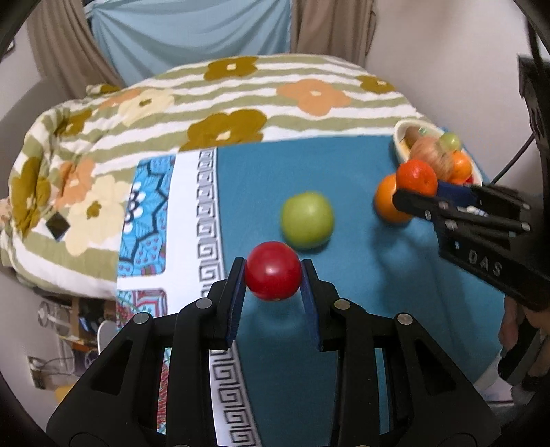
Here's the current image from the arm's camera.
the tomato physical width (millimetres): 29
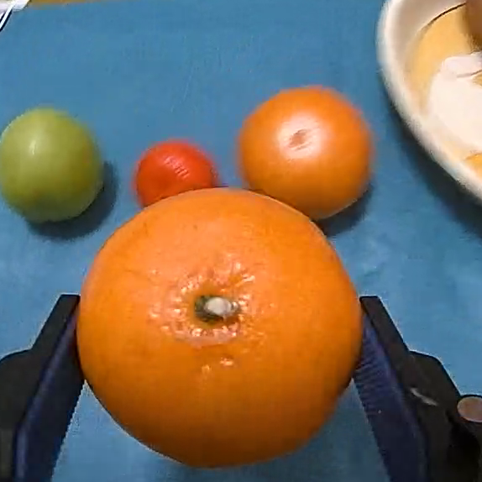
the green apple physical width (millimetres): 54
